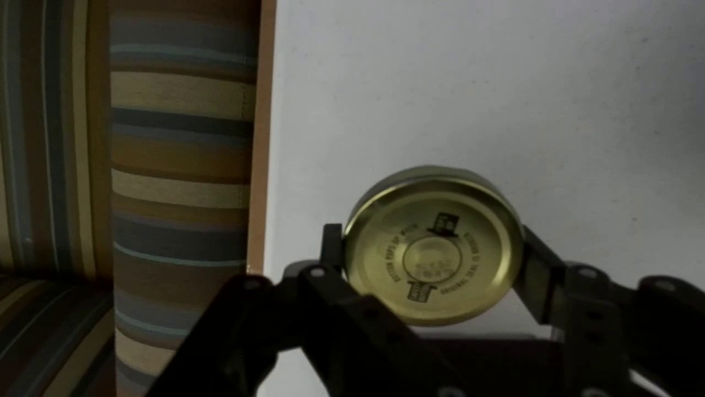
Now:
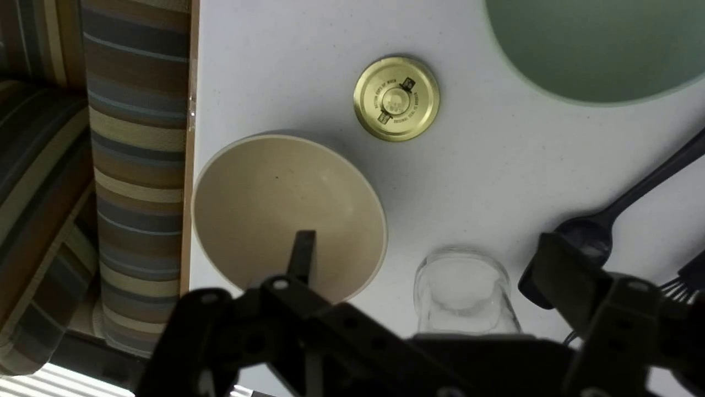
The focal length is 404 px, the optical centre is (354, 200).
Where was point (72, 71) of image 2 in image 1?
[102, 261]
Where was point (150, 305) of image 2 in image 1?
out of view
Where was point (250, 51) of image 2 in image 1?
hidden
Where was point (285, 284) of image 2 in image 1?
on the gripper
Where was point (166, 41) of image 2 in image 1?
[215, 245]
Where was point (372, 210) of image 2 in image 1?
out of view
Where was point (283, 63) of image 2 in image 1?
hidden
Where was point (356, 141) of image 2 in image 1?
hidden
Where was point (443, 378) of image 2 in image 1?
on the gripper
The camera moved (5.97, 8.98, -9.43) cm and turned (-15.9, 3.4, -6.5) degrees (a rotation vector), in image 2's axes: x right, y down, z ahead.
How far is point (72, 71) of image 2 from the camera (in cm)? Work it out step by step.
In image 1: (102, 261)
Lens distortion: small
With the camera's turn undone = (102, 261) rotated by (15.9, -3.4, 6.5) degrees = (66, 117)
Shift in y = 117 - 71 = 46 px
Pixels from centre = 117 - 200 = -83 px
Depth = (focal length * move down - pixels from centre * move ahead) / shift = (404 * 8.98 - (-83) * (-9.43)) / 46 = (3627.92 - 782.69) / 46 = 2845.23 / 46 = 61.9 cm
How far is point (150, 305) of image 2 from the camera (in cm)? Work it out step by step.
In image 1: out of view, so can't triangulate
Depth by eye ~ 53.3 cm
